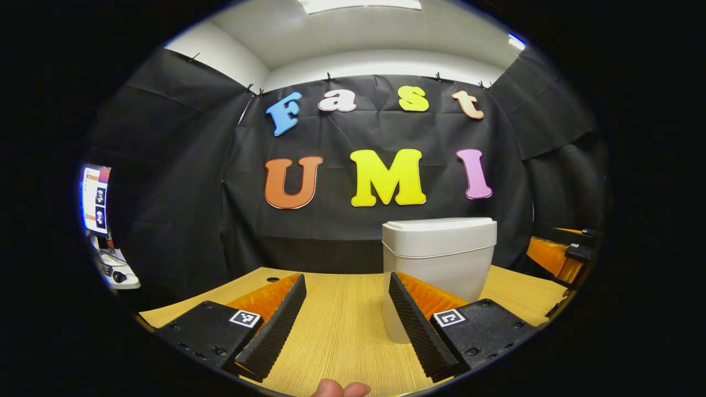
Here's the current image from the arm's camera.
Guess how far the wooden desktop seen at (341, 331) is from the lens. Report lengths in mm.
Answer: 282 millimetres
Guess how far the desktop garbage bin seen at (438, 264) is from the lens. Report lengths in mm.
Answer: 199 millimetres
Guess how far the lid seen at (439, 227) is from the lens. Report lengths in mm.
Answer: 203 millimetres
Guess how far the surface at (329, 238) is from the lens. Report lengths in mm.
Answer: 735 millimetres
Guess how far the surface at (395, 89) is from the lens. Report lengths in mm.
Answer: 820 millimetres
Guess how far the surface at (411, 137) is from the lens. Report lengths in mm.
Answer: 793 millimetres
